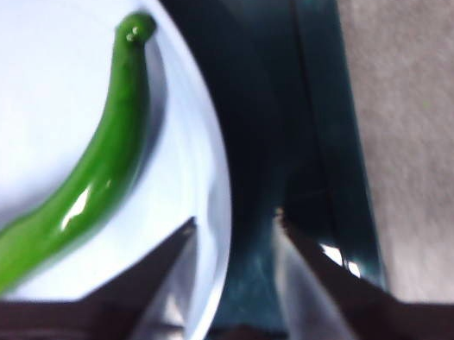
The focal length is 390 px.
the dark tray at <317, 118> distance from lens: 5 inches
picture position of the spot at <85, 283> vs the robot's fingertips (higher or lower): Lower
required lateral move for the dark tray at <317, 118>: Right
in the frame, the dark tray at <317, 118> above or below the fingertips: Above
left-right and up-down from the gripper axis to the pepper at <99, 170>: 2 inches left; 1 inch up
